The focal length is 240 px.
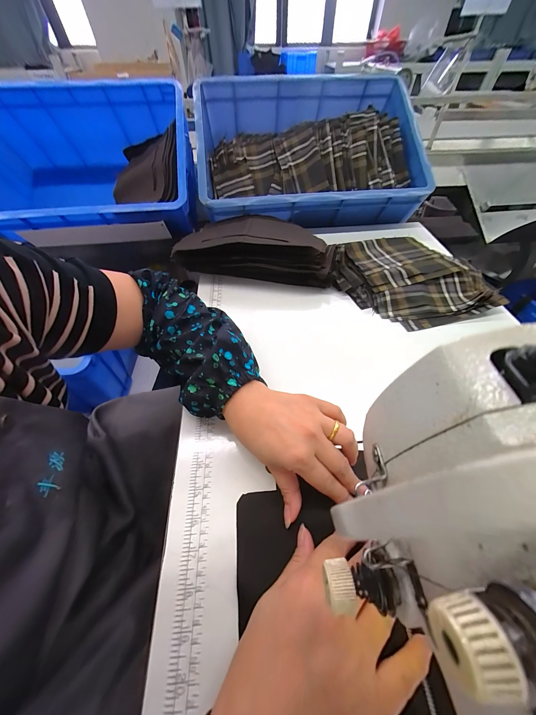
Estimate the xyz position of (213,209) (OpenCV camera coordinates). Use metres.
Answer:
(-0.117, -0.318, 0.513)

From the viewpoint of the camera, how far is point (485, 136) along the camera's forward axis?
76.5cm

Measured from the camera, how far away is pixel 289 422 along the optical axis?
22.9cm

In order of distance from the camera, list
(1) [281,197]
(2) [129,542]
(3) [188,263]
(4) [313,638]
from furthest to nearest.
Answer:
1. (1) [281,197]
2. (3) [188,263]
3. (2) [129,542]
4. (4) [313,638]

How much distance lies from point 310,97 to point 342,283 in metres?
0.554

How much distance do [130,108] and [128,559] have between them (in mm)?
905

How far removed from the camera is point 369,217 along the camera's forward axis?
1.953 ft

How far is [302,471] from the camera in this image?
0.217m

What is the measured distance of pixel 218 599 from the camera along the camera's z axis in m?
0.204

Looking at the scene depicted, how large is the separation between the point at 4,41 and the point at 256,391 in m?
0.656

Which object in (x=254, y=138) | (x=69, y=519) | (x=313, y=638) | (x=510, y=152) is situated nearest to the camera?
(x=313, y=638)

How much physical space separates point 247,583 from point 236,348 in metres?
0.217

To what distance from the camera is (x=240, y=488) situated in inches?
10.06

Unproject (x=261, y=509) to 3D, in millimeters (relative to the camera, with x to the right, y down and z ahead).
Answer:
(-7, 155, 244)

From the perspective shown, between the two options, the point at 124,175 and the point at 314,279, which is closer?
the point at 314,279

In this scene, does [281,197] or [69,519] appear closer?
[69,519]

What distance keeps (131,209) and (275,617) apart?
2.080 feet

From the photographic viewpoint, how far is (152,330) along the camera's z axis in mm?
307

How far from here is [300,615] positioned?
6.07 inches

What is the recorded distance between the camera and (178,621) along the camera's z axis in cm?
19.7

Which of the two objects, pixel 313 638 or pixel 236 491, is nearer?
pixel 313 638

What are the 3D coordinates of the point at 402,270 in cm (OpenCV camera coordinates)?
(24.2, -15.6, 43.2)

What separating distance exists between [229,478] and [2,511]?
0.576 feet
